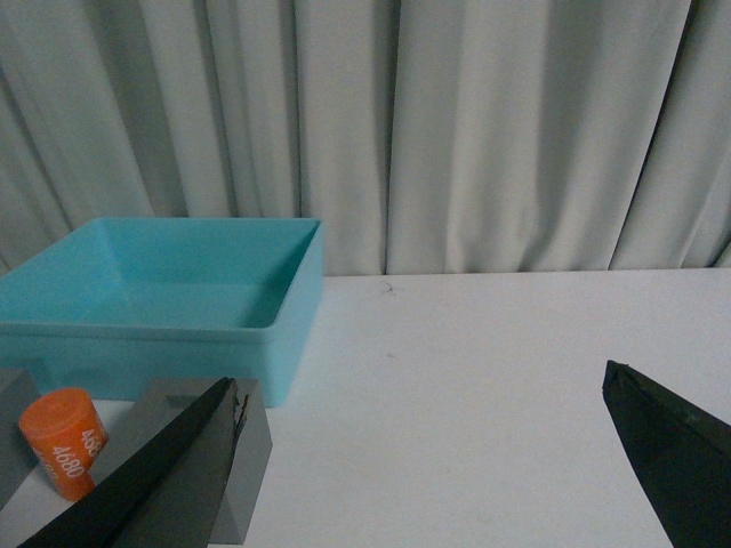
[request] I need the approach-axis distance from the fingertips to the orange cylinder. Use cm. Answer in a sentence.
[reply] The remaining forward travel before the fingers are even with the orange cylinder is 15.1 cm.
[request] How far left or right should I steer the arm to line up with the orange cylinder? Use cm. Answer in a sentence.
[reply] Measured left/right from the fingertips, the orange cylinder sits 23.1 cm to the left.
[request] quick one: wrist camera frame, up or down for the fingers to point at the orange cylinder
Answer in a sentence.
[reply] In the camera picture, the vertical way to aim at the orange cylinder is down.
